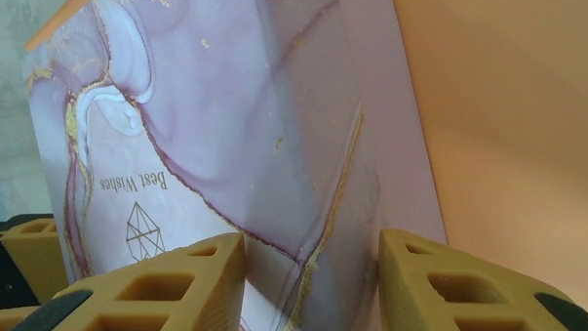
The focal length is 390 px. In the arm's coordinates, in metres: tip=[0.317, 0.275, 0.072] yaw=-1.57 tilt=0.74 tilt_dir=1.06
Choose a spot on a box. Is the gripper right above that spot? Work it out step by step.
Box: pixel (224, 73)
Spot straight below the gripper: (312, 248)
Error right in the image ≈ -0.013 m
Error up in the image ≈ 0.043 m
Image right, in the arm's axes = (cos(yaw), sin(yaw)) = (cos(-1.57), sin(-1.57)) = (0.001, -1.000)
Image up, in the arm's axes = (-sin(yaw), cos(yaw)) = (1.000, 0.001)
Move = error right × image right + error up × image up = -0.013 × (0.001, -1.000) + 0.043 × (1.000, 0.001) = (0.043, 0.013) m
New position = tip + move = (0.317, 0.275) + (0.043, 0.013) = (0.360, 0.288) m
Length of the move = √(0.043² + 0.013²) = 0.045 m
Lined up (within 0.02 m)? 0.045 ≥ 0.02, so no
